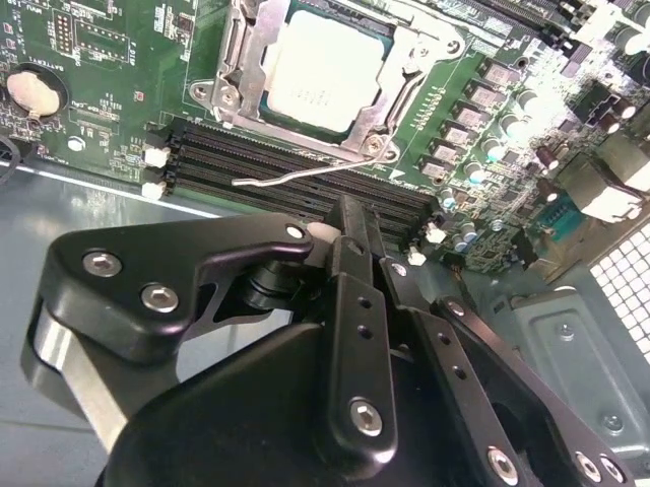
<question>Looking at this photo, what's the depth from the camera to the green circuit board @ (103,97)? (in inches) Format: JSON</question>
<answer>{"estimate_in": 7.1}</answer>
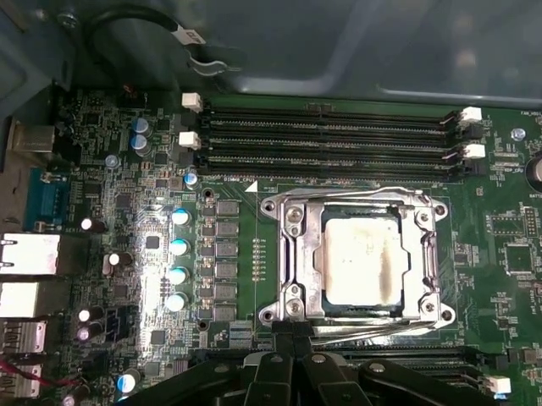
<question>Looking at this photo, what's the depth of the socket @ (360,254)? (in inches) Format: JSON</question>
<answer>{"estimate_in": 6.8}</answer>
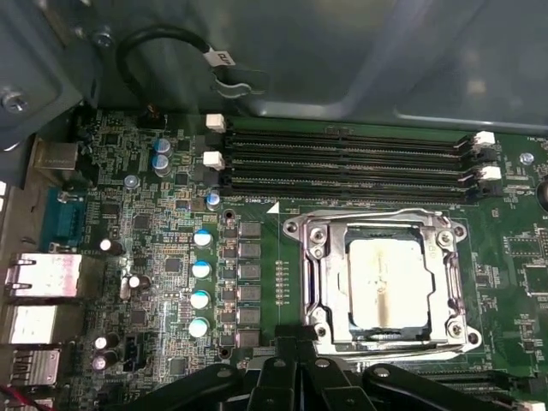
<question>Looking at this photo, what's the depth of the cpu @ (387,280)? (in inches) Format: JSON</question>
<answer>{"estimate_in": 6.7}</answer>
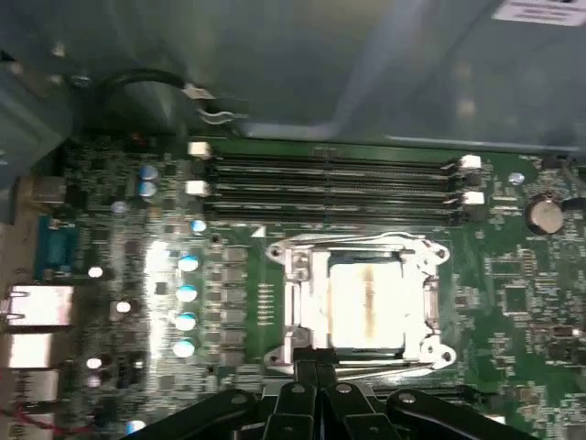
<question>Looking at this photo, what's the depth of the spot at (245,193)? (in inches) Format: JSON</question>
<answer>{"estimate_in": 7.8}</answer>
